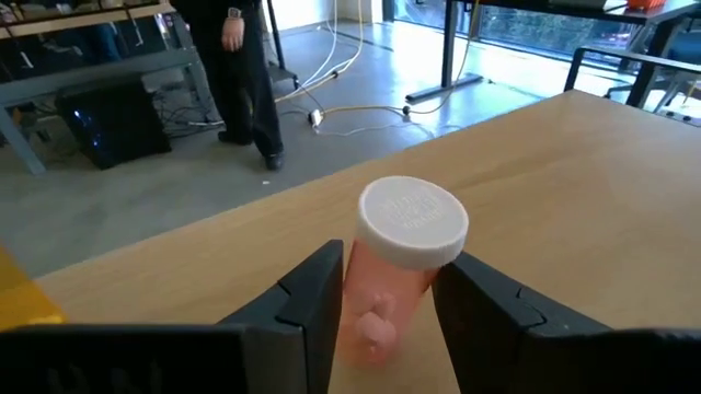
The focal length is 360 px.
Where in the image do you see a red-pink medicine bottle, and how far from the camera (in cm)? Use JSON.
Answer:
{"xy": [397, 257], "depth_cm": 8.6}

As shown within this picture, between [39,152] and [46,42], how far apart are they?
3.386ft

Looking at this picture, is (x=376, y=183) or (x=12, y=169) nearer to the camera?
(x=376, y=183)

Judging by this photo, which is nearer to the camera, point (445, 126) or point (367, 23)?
point (445, 126)

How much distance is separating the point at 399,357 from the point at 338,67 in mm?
3329

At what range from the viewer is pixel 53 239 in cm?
178.9

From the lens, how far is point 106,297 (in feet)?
0.513

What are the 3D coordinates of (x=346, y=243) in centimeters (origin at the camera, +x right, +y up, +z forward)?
(-0.3, -2.1, 17.3)

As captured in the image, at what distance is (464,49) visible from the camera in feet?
9.691

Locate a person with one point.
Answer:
(246,66)

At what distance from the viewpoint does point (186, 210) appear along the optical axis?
6.115 ft

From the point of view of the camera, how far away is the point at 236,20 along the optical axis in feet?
4.984

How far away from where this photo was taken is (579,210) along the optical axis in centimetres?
17.8

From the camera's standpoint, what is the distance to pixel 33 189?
221.3 centimetres

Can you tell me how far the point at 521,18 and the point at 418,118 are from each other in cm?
163.4

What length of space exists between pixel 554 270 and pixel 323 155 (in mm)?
1962

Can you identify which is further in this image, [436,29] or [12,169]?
[436,29]

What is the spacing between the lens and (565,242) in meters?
0.162

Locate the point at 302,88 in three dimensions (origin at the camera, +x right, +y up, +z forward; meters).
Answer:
(-0.416, 0.924, 2.922)
